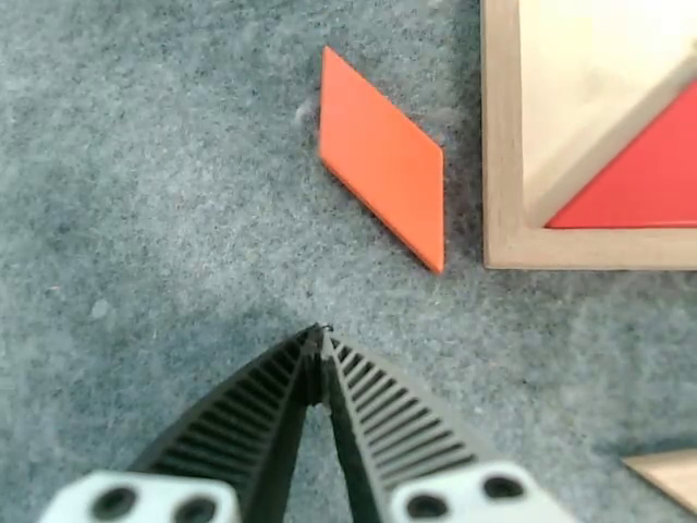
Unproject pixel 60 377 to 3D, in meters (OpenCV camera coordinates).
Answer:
(-0.088, 0.036, 0.151)

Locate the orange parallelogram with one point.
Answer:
[384,185]

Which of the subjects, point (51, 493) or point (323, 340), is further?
point (51, 493)

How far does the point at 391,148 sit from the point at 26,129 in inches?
4.95

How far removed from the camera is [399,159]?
0.444 ft

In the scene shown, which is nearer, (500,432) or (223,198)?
(500,432)

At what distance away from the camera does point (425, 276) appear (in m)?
0.138

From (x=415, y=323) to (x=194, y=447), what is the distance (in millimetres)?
70

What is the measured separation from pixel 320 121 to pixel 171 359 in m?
0.083

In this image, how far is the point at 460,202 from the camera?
140 millimetres

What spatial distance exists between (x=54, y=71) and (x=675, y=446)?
0.218 metres

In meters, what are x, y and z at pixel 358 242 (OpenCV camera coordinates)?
(0.003, -0.005, 0.143)

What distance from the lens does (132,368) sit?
148 mm

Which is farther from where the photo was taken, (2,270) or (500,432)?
(2,270)

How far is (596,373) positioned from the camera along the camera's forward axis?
0.418 feet

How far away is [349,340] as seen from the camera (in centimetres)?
11.8

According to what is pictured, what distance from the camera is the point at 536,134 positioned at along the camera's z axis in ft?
0.452

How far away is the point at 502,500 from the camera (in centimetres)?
7.1
